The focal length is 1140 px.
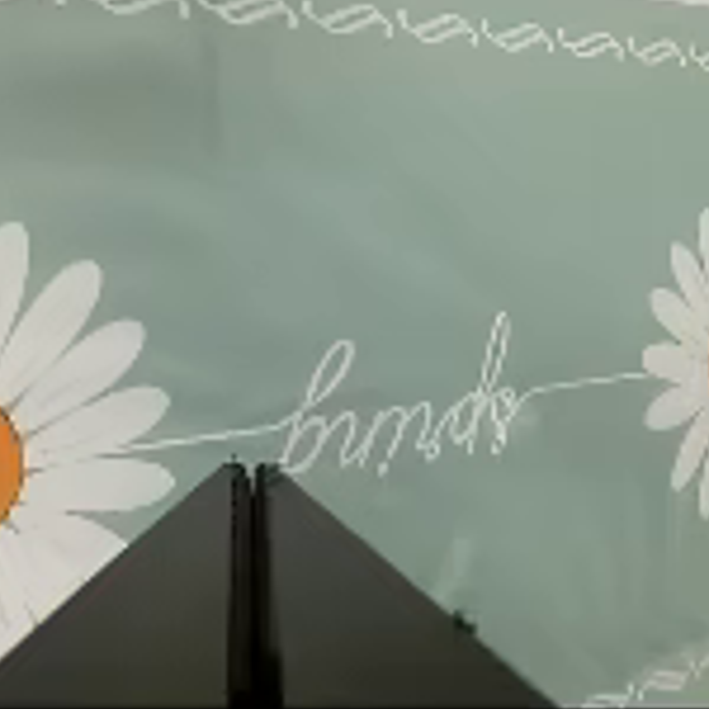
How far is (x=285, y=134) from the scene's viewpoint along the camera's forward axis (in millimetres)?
316

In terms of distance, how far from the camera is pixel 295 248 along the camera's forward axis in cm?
31.9

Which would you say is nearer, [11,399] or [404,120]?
[11,399]

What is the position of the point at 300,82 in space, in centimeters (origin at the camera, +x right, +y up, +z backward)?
(-1.5, 7.7, -31.8)

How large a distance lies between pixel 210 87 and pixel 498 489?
0.159m

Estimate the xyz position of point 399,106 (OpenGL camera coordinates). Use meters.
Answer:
(0.013, 0.074, -0.341)

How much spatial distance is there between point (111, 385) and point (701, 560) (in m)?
0.253

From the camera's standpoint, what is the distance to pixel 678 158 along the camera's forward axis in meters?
0.421

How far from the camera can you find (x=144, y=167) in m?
0.289

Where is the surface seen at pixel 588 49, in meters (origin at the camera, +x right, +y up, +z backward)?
(0.079, 0.104, -0.391)

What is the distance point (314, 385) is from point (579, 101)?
14.3 cm

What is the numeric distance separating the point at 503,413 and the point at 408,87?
0.354 ft

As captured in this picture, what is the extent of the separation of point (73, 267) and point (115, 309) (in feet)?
0.052

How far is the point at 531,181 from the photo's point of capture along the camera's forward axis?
37.5 cm

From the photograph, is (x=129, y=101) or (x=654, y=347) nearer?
(x=129, y=101)

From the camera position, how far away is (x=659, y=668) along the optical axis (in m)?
0.424

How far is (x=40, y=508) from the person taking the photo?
0.274 meters

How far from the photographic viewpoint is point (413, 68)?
0.344 m

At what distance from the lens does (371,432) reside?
33.8cm
